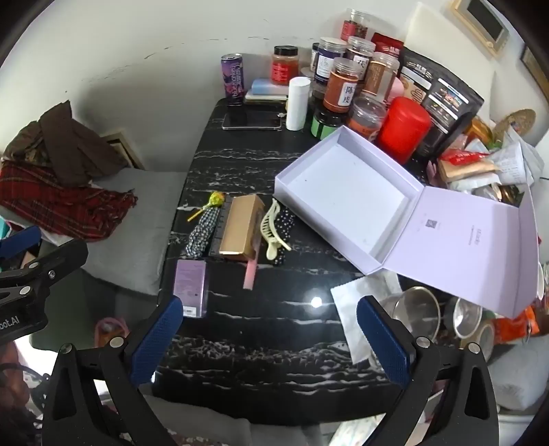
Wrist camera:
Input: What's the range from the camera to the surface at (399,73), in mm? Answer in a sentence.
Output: The camera sees the surface at (399,73) at a depth of 336 mm.
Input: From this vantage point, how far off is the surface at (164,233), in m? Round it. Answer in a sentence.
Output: The surface at (164,233) has a depth from the camera of 0.66 m.
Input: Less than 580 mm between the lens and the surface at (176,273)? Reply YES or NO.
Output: YES
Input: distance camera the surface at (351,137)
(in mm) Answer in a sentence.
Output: Along the camera's viewing axis, the surface at (351,137) is 401 mm out.
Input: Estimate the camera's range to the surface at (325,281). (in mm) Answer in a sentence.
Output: The surface at (325,281) is at a depth of 328 mm.
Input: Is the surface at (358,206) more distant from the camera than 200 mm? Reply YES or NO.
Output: YES
